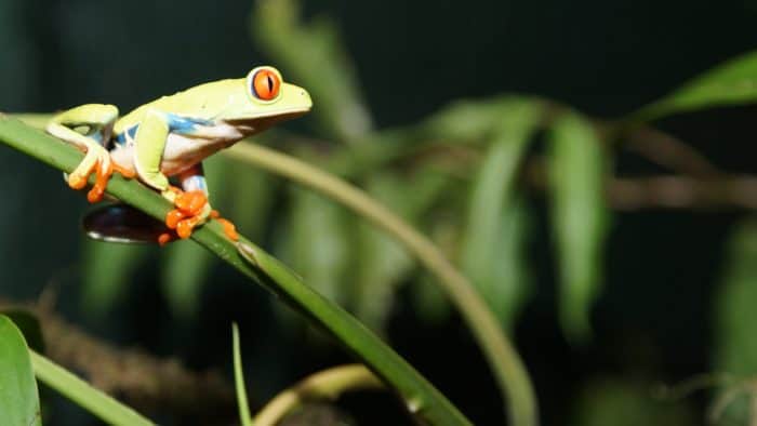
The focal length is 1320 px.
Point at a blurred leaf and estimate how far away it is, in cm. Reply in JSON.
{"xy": [578, 218], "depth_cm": 43.5}
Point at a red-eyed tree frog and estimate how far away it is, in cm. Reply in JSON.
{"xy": [176, 137], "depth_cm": 27.8}
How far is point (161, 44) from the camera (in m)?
0.65
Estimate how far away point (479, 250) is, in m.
0.46
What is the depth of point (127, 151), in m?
0.28
